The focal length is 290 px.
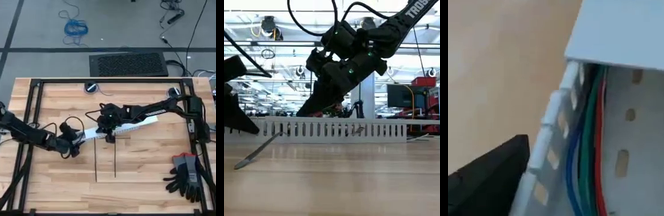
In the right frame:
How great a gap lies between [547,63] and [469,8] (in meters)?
0.081

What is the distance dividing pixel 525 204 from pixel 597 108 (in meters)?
0.058

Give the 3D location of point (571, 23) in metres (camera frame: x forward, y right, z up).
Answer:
(0.184, 0.011, 0.054)

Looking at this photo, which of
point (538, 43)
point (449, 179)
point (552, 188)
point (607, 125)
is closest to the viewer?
point (449, 179)

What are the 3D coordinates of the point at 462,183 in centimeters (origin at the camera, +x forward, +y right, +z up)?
(7.0, -2.1, -1.8)

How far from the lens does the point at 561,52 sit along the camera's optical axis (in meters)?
0.171

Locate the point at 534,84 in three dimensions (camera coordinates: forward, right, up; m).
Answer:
(0.162, -0.011, 0.013)

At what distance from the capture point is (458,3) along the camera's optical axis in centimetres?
21.3

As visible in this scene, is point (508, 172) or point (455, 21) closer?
point (508, 172)

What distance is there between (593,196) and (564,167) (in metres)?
0.017

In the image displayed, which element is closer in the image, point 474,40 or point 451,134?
point 451,134

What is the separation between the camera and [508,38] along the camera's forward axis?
0.185 m

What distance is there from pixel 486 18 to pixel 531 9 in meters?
0.031

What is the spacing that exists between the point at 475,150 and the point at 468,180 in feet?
0.255

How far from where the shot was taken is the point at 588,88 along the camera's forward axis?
128 millimetres

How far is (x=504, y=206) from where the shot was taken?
0.272 feet

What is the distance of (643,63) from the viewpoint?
0.105 m

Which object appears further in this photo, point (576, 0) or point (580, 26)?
point (576, 0)

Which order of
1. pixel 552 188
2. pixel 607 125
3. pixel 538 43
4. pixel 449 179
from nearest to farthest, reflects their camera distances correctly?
1. pixel 449 179
2. pixel 552 188
3. pixel 607 125
4. pixel 538 43

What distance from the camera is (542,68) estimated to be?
16.7 centimetres

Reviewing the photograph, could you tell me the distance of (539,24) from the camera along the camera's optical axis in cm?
18.8

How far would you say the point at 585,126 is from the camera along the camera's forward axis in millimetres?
125

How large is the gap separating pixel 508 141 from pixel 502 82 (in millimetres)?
74
